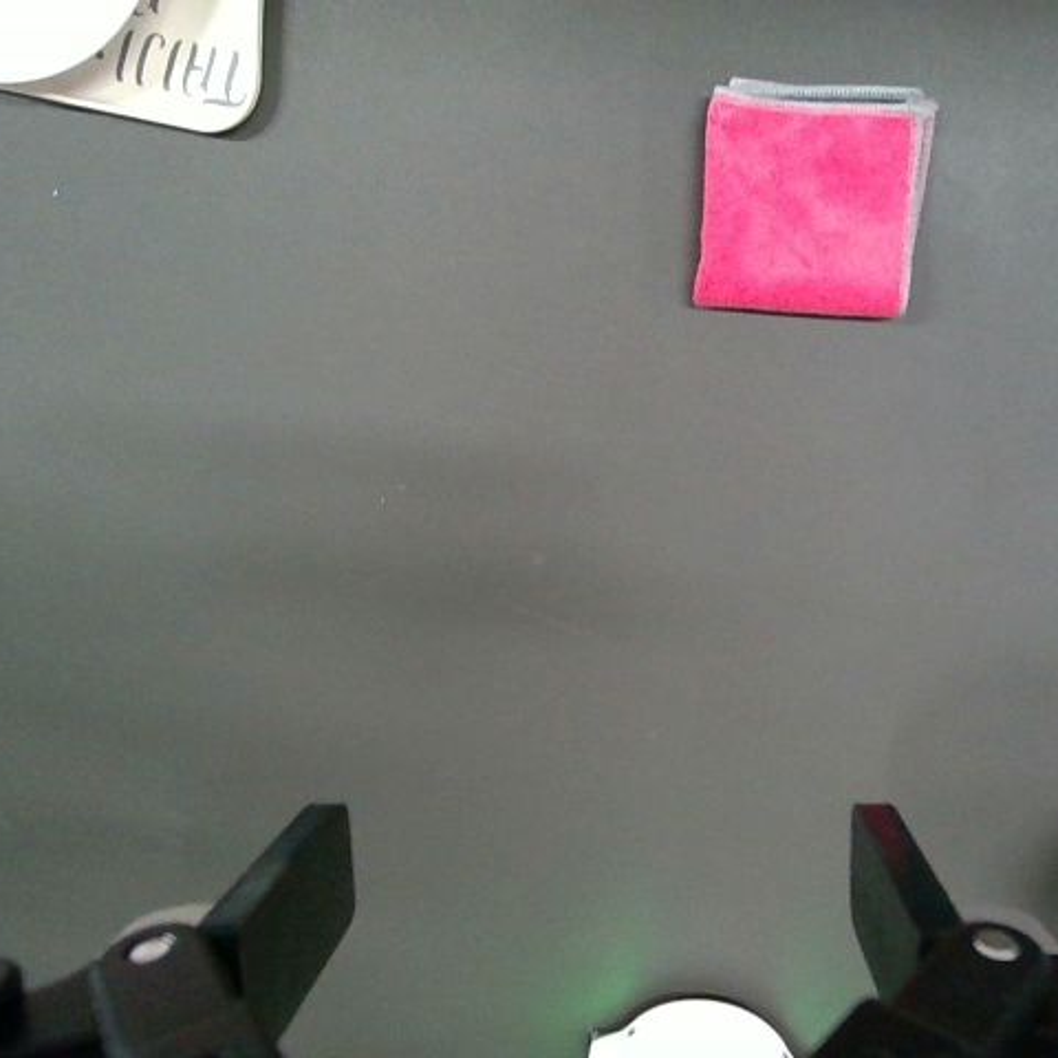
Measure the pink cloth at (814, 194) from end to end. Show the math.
Actual size ≈ 11.9 cm
Endpoints: (807, 314), (822, 90)
Apparent size = √((822 - 807)² + (314 - 90)²) = 225 px
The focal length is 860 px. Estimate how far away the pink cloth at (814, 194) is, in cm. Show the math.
Depth = focal length · actual size / apparent size = 860 · 11.9 / 225 = 45.5 cm
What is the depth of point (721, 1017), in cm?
65.0
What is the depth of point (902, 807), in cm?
59.9
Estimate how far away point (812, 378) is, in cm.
51.6
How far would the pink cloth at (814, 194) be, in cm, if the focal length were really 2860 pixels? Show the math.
Depth = focal length · actual size / apparent size = 2860 · 11.9 / 225 = 151.3 cm
